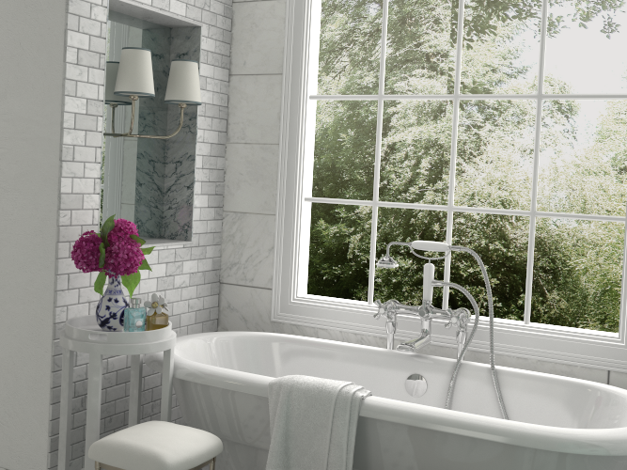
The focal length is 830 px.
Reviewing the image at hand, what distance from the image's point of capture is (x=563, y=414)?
3374 millimetres

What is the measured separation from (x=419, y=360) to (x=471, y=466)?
35.2 inches

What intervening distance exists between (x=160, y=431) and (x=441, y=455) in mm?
972

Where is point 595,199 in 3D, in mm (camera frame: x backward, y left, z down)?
(-8473, -2844, -359)

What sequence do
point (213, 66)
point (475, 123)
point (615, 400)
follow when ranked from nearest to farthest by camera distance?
point (615, 400)
point (213, 66)
point (475, 123)

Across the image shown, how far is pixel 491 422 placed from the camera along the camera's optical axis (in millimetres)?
2733

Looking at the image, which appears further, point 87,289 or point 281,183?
point 281,183

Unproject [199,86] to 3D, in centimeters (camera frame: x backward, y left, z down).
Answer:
(-400, 55, -72)

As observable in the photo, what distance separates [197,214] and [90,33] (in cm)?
115

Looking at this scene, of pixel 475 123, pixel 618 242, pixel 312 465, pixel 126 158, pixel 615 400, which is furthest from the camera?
pixel 475 123

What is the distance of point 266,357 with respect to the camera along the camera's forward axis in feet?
13.0

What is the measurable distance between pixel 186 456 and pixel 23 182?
4.65 ft

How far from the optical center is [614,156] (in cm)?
837

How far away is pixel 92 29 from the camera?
3459 millimetres

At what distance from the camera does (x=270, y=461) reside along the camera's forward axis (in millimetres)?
2943

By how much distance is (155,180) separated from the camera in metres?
4.22

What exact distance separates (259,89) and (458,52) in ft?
3.49

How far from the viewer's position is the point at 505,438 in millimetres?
2682

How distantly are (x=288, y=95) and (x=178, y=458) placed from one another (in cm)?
209

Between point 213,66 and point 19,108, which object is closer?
point 19,108

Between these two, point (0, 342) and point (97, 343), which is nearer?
point (97, 343)

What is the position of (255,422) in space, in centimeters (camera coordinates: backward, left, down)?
(-320, 22, 71)

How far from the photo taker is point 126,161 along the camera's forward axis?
400 cm
